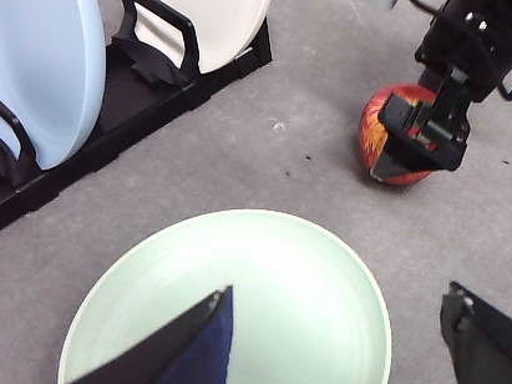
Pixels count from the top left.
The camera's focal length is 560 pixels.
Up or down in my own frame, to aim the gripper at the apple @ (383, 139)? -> In the tool frame, the vertical direction toward the apple @ (383, 139) is down.
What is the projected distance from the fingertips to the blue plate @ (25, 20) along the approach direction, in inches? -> About 13.8 inches along the axis.
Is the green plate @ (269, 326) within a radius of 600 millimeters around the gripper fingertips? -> Yes.
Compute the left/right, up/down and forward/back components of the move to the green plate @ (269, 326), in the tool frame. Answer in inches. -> Move the gripper 1.8 inches left, 5.8 inches down and 8.2 inches forward.
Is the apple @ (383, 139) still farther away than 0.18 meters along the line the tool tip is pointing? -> Yes.
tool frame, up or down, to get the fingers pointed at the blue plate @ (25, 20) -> In the gripper's own frame, the vertical direction toward the blue plate @ (25, 20) is up.
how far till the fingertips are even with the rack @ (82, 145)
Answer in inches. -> Still 11.5 inches.
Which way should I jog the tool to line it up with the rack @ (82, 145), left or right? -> It's left for the rack @ (82, 145).
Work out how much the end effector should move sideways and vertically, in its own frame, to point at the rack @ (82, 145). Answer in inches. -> The alignment correction needed for the rack @ (82, 145) in the gripper frame is 7.5 inches left and 1.8 inches down.
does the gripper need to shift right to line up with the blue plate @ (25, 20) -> No.
